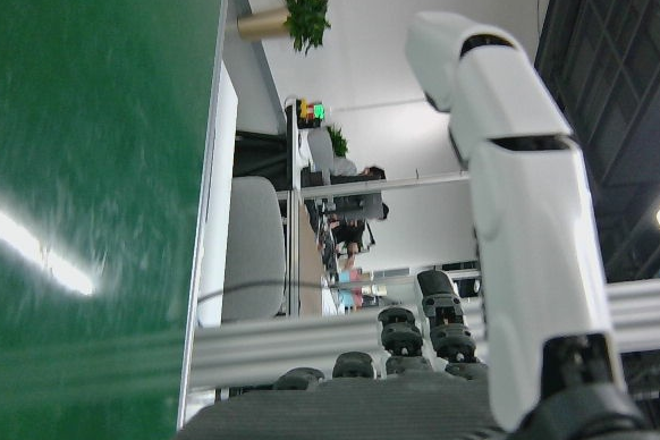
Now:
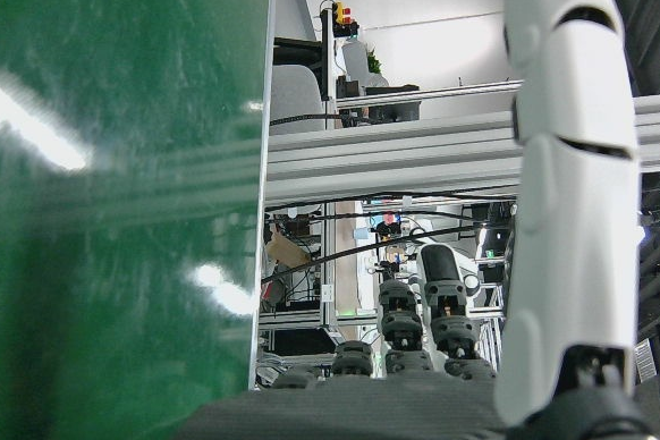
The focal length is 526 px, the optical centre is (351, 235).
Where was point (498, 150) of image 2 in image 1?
hidden
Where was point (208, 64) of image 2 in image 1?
[125, 376]
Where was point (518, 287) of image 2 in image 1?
on the gripper
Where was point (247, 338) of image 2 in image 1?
out of view
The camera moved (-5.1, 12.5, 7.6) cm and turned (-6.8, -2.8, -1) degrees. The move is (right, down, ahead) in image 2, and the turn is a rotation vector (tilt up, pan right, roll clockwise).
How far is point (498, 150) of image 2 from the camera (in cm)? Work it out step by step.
Match in image 1: hidden, so can't triangulate
Depth ~ 45.1 cm
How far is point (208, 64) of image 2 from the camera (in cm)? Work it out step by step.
Match in image 1: (125, 376)
Lens distortion: small
Corrected for the turn = (125, 376) rotated by (6.8, 2.8, 1) degrees = (158, 305)
Shift in y = 305 - 64 = 241 px
Pixels from centre = 305 - 235 = 70 px
Depth = (focal length * move down - pixels from centre * move ahead) / shift = (526 * 12.5 - 70 * 7.6) / 241 = (6575 - 532) / 241 = 6043 / 241 = 25.1 cm
